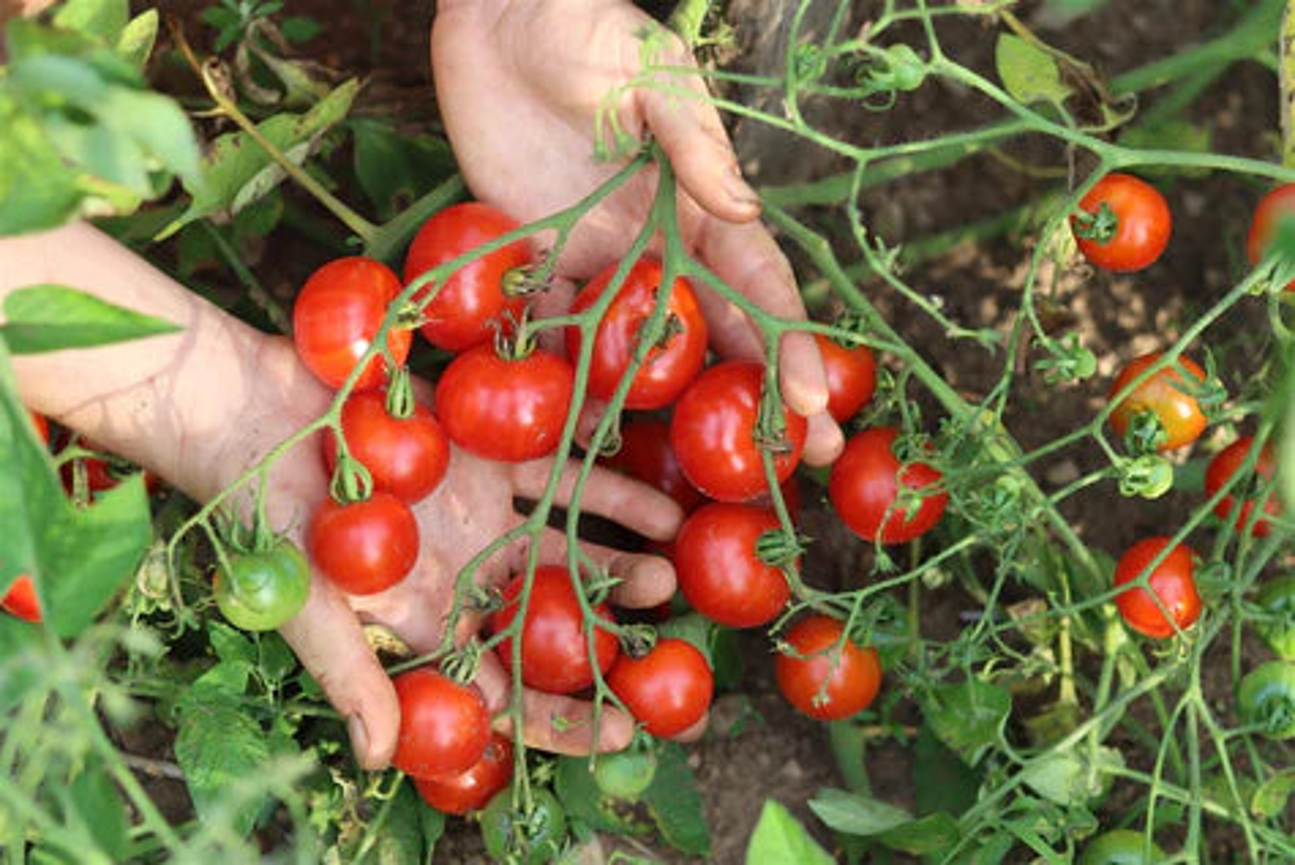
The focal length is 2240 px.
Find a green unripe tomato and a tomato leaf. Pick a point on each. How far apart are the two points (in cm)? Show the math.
Green unripe tomato: pixel (263, 588), depth ≈ 66.5 cm
Tomato leaf: pixel (254, 165), depth ≈ 74.8 cm
Gap across the image ≈ 13.6 cm
Depth gap = 74.8 − 66.5 = 8.3 cm
Straight-line distance = √(gap across the image² + depth gap²) = √(13.6² + 8.3²) = 15.9 cm
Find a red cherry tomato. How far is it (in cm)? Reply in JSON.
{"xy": [628, 331], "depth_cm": 72.2}
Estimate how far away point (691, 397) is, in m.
0.730
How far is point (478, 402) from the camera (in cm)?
71.7
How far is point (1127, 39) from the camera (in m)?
0.910
